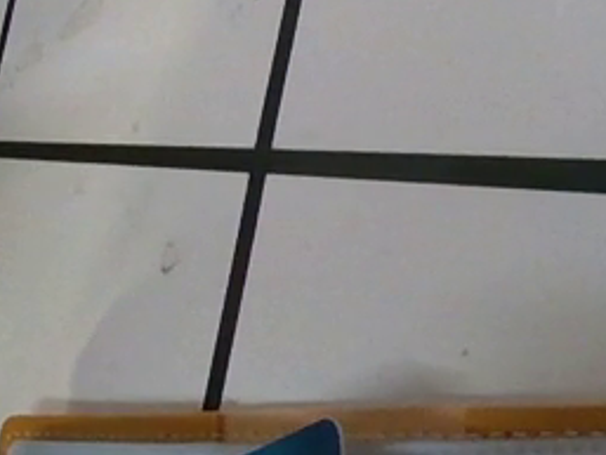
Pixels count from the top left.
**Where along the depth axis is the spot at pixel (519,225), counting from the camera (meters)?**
approximately 0.11 meters

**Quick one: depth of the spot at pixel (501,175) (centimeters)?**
approximately 11 centimeters

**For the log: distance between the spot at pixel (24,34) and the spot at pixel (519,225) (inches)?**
approximately 6 inches

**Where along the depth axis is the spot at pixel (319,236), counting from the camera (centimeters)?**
approximately 13 centimeters

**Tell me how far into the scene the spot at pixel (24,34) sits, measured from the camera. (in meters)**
approximately 0.21 meters

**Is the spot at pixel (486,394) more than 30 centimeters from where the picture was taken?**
no

